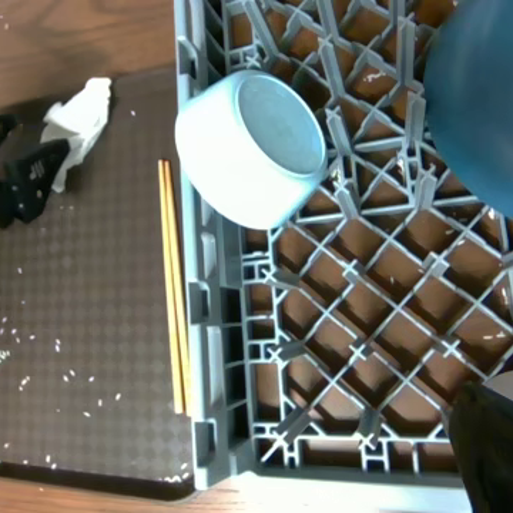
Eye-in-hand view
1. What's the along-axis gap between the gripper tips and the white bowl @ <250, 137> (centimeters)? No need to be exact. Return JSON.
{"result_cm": 23}
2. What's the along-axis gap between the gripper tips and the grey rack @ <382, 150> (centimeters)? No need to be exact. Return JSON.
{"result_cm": 31}
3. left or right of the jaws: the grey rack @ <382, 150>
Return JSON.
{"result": "right"}
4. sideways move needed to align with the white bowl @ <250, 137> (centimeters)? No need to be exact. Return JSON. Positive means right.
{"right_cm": 2}
